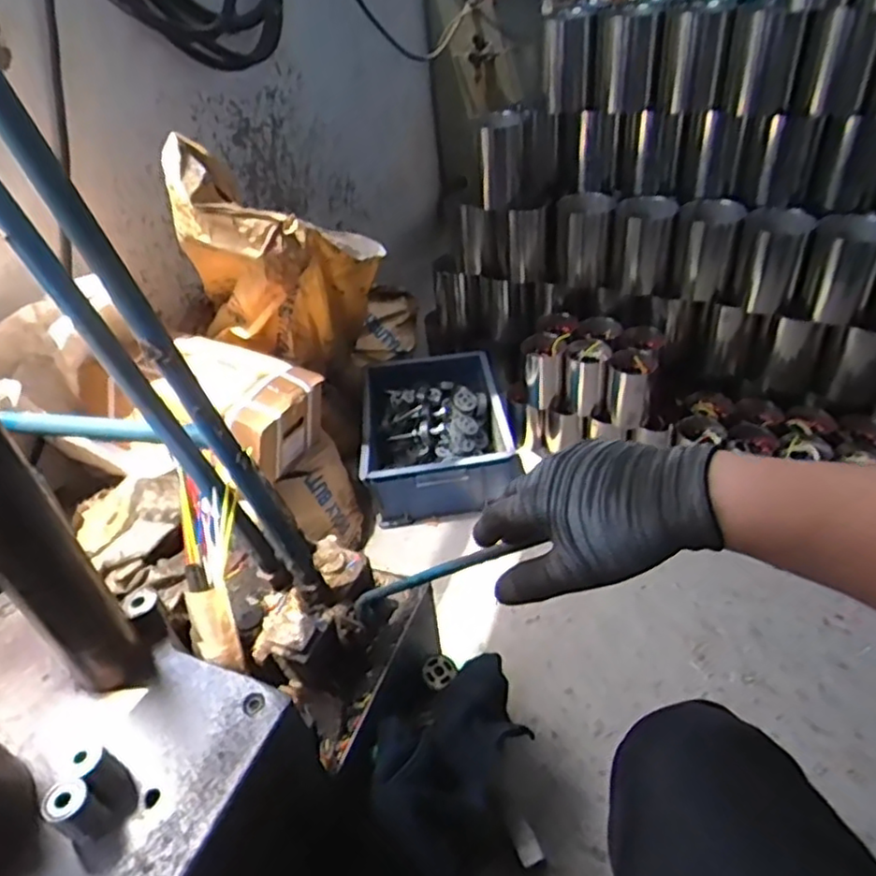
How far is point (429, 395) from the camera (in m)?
1.375
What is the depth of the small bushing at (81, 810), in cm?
51.7
